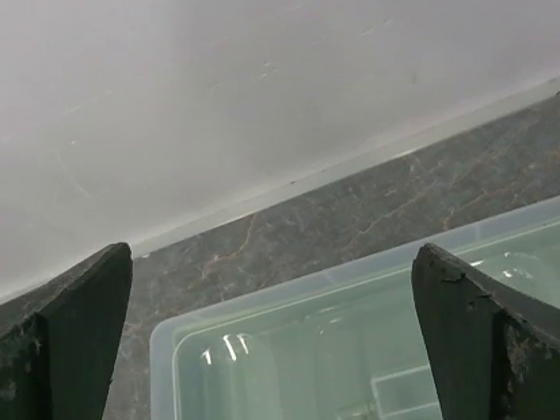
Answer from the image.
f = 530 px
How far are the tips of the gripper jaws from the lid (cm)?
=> 22.1 cm
